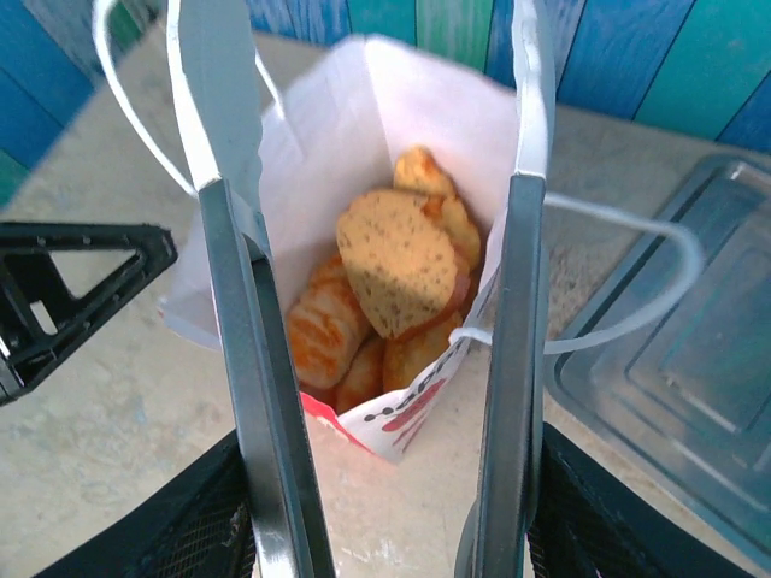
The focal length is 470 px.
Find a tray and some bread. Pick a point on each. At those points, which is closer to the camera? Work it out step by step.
Tray: pixel (676, 391), depth ≈ 43.6 cm
Bread: pixel (407, 276), depth ≈ 34.0 cm
Comparison: 34.0 < 43.6
Answer: bread
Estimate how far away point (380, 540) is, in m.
0.42
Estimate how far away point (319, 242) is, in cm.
37.6
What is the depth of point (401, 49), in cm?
28.3
